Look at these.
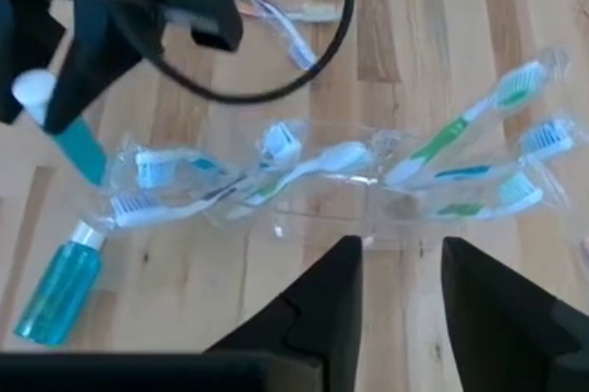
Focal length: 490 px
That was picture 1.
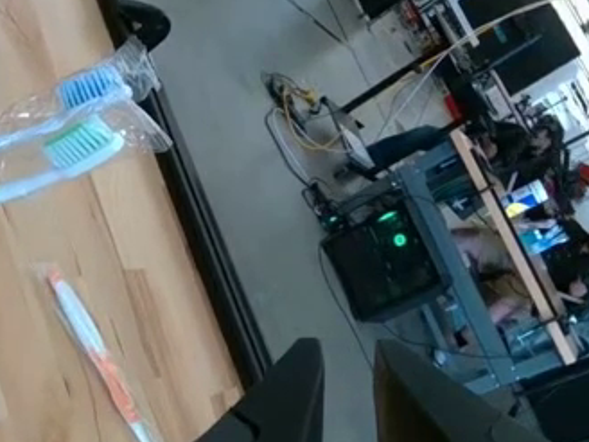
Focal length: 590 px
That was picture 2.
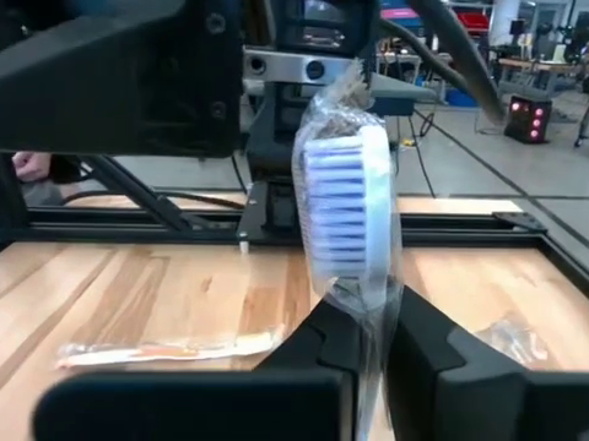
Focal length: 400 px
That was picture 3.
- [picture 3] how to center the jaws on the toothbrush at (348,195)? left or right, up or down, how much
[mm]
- left: 7 millimetres / up: 32 millimetres
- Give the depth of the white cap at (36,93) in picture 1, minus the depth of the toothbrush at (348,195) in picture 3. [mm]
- 170 millimetres
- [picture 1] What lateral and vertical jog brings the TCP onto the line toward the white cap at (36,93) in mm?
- left: 179 millimetres / up: 6 millimetres
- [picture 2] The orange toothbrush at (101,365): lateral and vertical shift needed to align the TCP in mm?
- left: 144 millimetres / down: 153 millimetres
